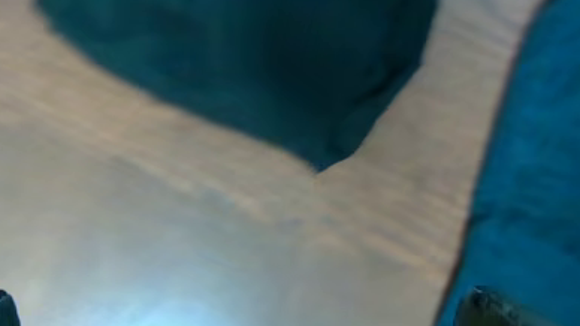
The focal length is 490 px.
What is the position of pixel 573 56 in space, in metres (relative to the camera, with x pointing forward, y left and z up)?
(0.422, -0.232, 0.089)

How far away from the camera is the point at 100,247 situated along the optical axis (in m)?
0.367

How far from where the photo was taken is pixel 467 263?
390 millimetres

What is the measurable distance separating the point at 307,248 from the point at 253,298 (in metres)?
0.056

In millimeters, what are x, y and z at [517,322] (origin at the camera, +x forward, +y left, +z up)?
(83, -36, -25)

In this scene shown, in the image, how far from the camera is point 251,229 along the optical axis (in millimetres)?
380

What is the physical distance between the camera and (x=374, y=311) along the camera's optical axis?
37.9 cm

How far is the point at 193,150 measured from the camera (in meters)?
0.384

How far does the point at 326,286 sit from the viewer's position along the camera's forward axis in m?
0.379

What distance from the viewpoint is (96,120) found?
14.99 inches

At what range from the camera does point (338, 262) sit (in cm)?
38.2

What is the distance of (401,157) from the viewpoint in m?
0.398

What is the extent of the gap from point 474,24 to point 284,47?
0.558 ft

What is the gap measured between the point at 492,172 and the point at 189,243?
0.804ft

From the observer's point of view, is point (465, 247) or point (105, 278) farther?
point (465, 247)

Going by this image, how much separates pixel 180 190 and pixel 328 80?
0.143 meters

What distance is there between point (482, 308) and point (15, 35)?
41.9cm

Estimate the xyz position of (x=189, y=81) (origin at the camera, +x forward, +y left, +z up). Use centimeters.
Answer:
(36.0, 7.7, 6.2)

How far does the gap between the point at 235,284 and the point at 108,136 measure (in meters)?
0.155

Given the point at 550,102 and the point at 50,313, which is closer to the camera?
the point at 50,313
